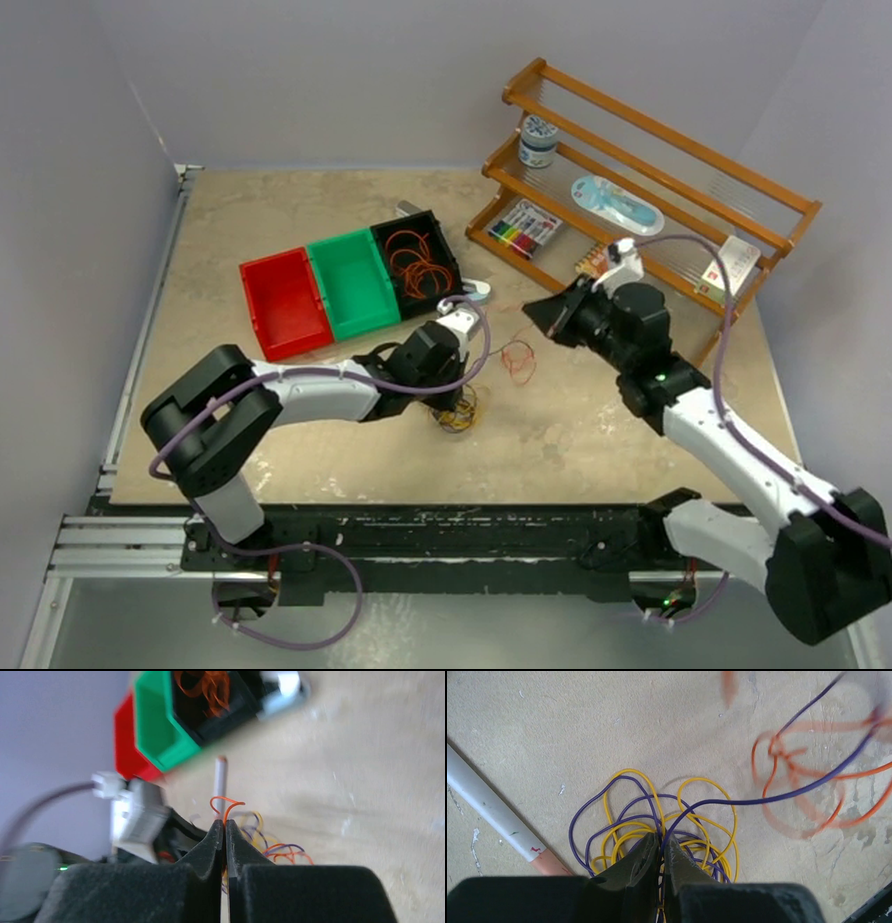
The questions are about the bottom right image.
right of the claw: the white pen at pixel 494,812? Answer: no
